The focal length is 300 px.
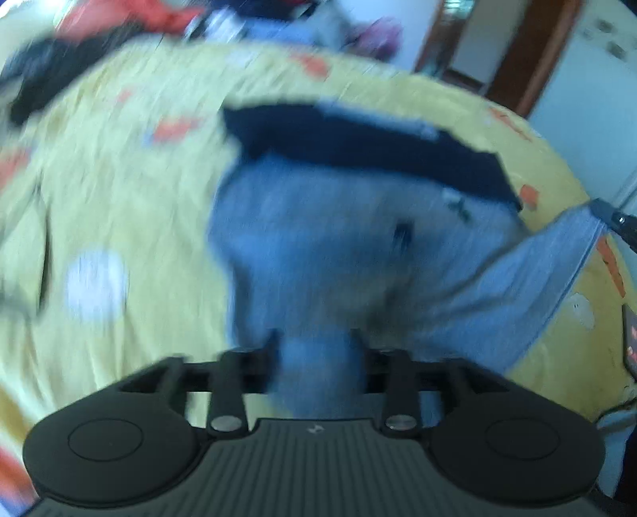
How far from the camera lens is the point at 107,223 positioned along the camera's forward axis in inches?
9.49

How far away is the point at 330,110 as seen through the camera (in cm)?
41.9

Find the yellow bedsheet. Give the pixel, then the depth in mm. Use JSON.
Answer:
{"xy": [120, 159], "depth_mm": 290}

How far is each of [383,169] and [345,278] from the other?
0.178 m

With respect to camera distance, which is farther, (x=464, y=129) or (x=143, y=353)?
(x=464, y=129)

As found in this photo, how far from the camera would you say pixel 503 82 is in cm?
183.6

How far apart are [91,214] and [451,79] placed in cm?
434.4

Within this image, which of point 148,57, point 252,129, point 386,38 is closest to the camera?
point 252,129

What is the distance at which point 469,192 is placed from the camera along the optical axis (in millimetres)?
368

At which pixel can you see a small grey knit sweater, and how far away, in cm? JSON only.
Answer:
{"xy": [339, 239], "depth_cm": 25.9}

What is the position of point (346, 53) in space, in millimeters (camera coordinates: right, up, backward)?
(227, 1476, -1696)

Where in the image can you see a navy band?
[358, 147]

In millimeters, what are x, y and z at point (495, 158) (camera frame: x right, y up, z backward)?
(325, 190, -438)

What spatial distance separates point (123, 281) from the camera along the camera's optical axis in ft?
0.704

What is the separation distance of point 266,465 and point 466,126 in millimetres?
696

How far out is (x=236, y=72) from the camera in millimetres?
466

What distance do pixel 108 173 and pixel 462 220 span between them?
430mm

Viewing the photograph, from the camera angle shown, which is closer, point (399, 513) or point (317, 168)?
point (399, 513)

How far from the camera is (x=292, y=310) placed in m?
0.218

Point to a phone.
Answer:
[629,342]

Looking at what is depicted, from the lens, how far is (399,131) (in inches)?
15.69
